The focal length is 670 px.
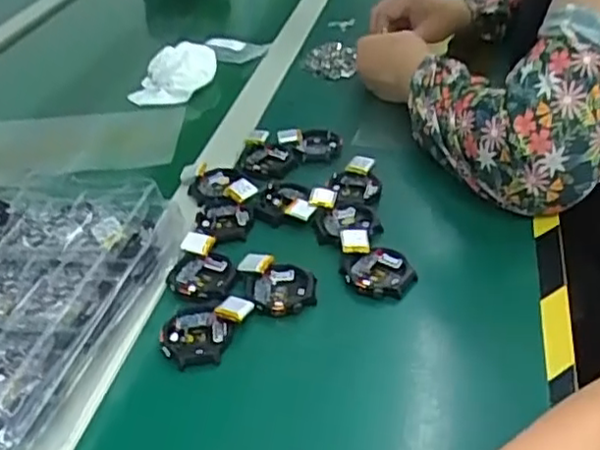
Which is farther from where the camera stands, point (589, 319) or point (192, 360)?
point (589, 319)

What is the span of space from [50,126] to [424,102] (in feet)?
1.301

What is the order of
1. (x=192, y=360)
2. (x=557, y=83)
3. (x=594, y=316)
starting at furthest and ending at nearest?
(x=594, y=316)
(x=557, y=83)
(x=192, y=360)

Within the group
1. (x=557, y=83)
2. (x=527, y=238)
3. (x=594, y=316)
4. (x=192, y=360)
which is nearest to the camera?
(x=192, y=360)

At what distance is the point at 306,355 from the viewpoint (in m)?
0.468

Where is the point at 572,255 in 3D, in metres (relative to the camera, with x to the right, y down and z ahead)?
(0.245, 0.028, 0.596)

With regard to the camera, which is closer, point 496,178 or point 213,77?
point 496,178

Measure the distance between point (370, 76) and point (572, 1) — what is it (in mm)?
239

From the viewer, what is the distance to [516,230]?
0.577 m

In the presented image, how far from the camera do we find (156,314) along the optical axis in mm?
505

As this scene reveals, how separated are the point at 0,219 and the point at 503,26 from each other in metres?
0.569

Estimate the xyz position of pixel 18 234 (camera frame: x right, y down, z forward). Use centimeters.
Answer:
(-22.2, 0.8, 53.6)

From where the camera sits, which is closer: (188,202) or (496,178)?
(496,178)

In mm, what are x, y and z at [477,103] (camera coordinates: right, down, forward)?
(150, -102, 567)

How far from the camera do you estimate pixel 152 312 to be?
0.510m

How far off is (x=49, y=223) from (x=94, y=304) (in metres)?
0.102

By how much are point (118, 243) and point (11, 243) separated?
9.3cm

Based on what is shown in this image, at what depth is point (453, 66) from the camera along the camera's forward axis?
2.017 feet

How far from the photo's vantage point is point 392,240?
24.21 inches

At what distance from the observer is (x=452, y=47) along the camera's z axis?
79.2cm

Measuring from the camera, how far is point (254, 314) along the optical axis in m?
0.488

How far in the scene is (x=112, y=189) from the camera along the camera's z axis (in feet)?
1.800

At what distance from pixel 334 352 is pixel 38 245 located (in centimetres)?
24.3
